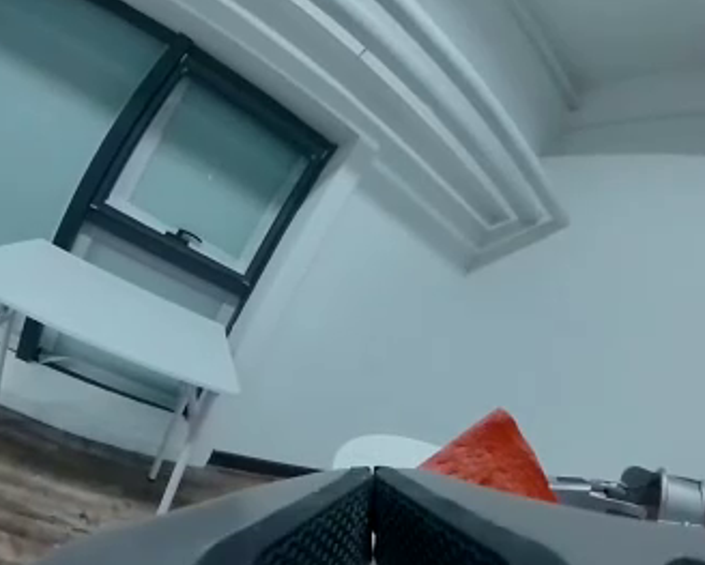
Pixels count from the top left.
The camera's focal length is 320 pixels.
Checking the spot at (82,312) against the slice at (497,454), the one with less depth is the slice at (497,454).
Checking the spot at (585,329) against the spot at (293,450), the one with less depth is the spot at (585,329).
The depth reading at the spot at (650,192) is 1.2 metres.
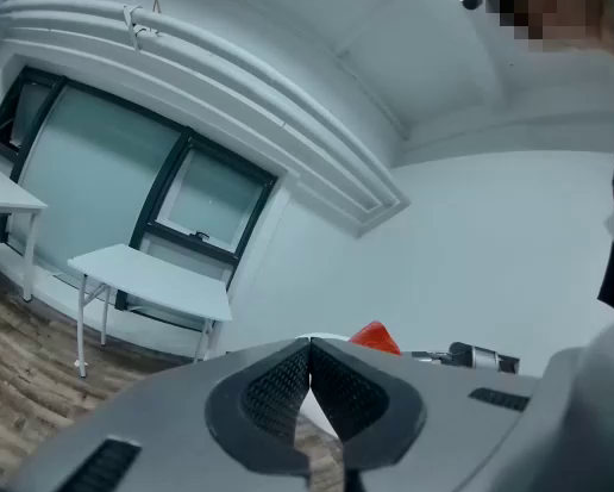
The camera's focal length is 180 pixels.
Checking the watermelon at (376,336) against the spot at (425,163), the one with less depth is the watermelon at (376,336).
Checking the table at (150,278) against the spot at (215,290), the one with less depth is the table at (150,278).
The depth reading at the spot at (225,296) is 1.0 metres.
